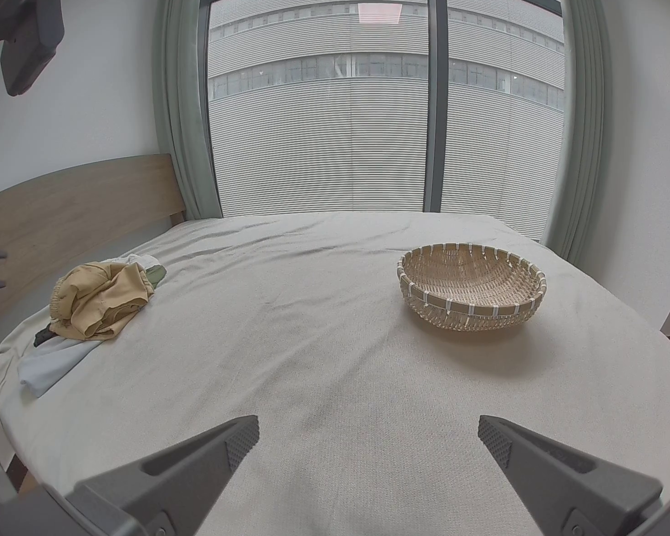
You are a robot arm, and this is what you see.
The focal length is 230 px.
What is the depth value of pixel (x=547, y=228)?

approx. 112.9 cm

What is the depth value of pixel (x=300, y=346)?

approx. 34.7 cm

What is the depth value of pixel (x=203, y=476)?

approx. 5.1 cm

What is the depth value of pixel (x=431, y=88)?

approx. 112.0 cm

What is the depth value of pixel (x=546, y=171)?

approx. 110.4 cm

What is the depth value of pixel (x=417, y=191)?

approx. 141.7 cm

